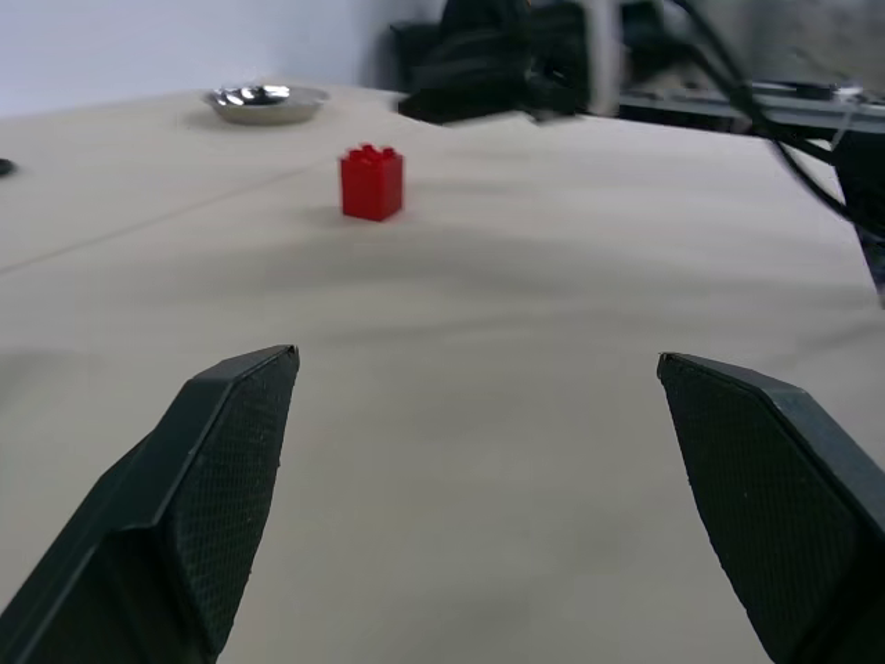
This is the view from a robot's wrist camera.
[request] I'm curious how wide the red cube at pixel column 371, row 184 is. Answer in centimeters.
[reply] 4.2 centimeters
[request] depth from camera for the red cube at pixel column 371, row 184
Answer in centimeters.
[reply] 35.5 centimeters
